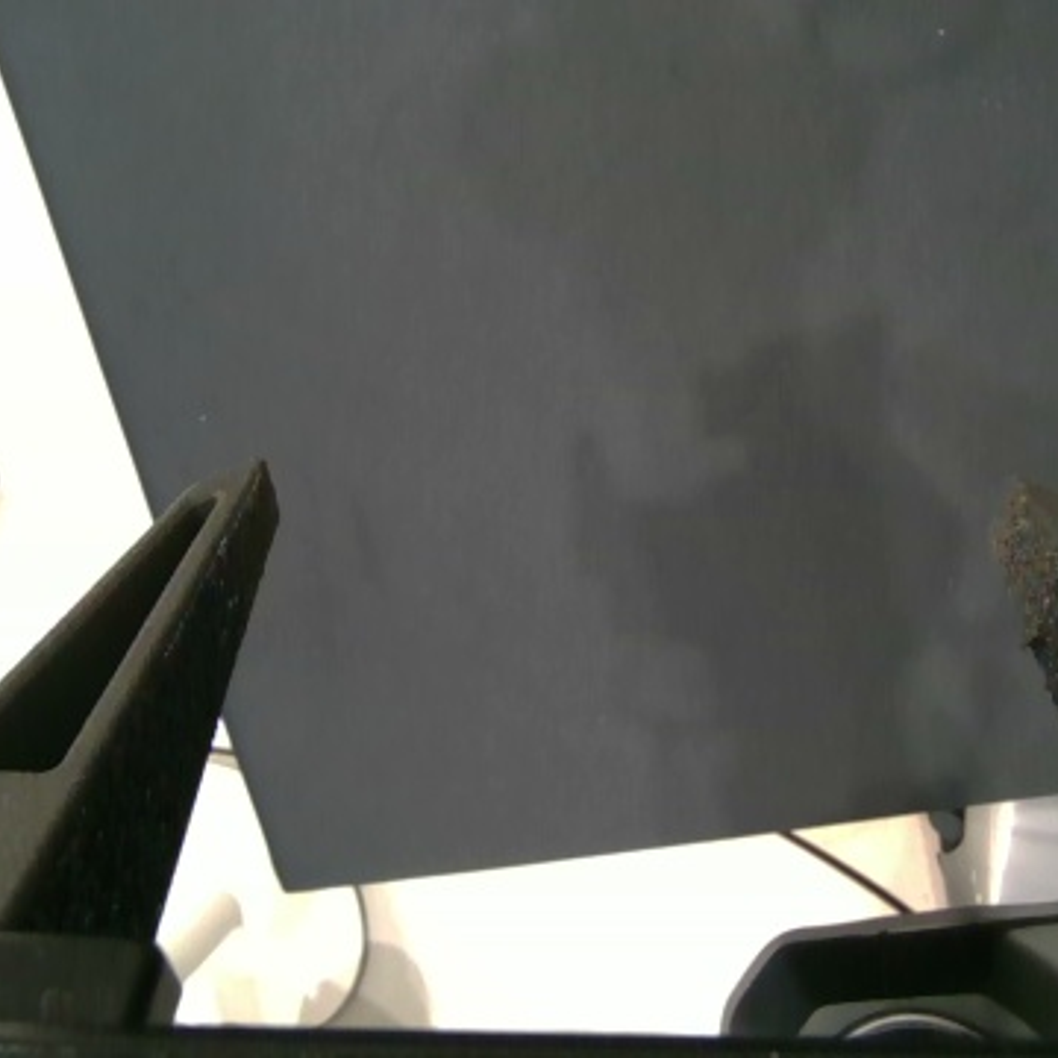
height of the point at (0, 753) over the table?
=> Its height is 27.4 cm.
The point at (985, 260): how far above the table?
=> It's 0.0 cm up.
